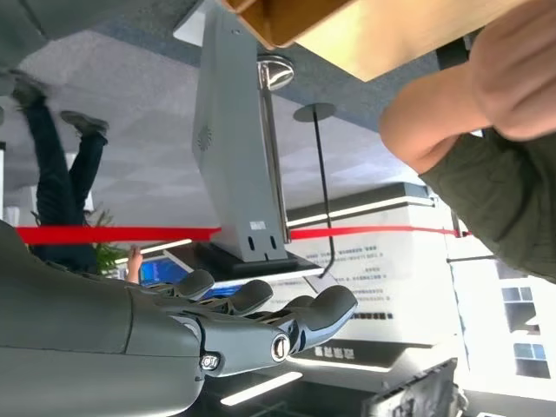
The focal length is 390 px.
does the camera sit more than 3 feet from the spot at pixel (176, 87)
(yes/no)
Yes

does the camera sit more than 5.7 feet from the spot at pixel (62, 115)
(yes/no)
Yes

does the camera sit more than 1 foot from the spot at pixel (554, 195)
(yes/no)
Yes

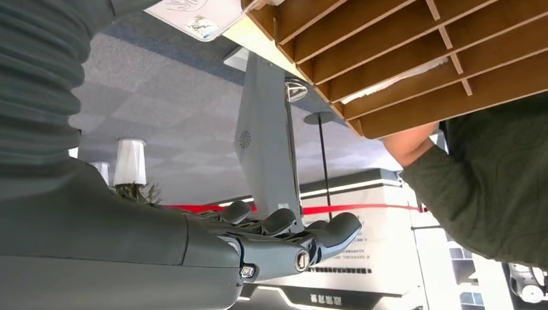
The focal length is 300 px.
does the camera sit more than 5 feet from the spot at pixel (137, 66)
(yes/no)
Yes

does the camera sit more than 0.4 feet from the spot at pixel (487, 28)
(yes/no)
Yes

does the camera sit more than 6 feet from the spot at pixel (129, 183)
(yes/no)
Yes

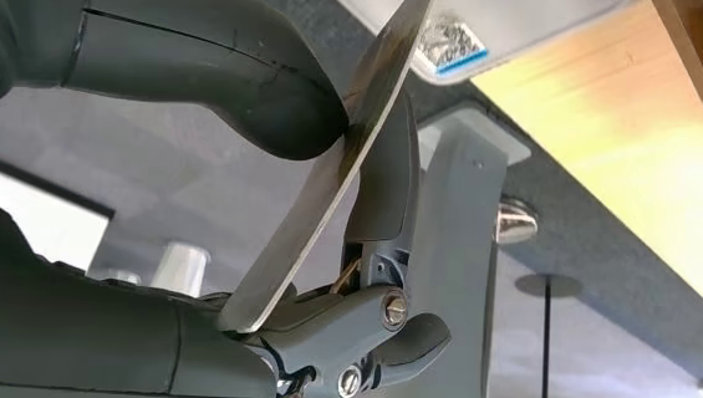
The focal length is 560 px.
does the camera sit more than 4 feet from the spot at pixel (174, 187)
(yes/no)
Yes

does the camera sit more than 25 feet from the spot at pixel (249, 254)
(yes/no)
No

does the camera sit more than 4.3 feet from the spot at pixel (11, 182)
(yes/no)
Yes

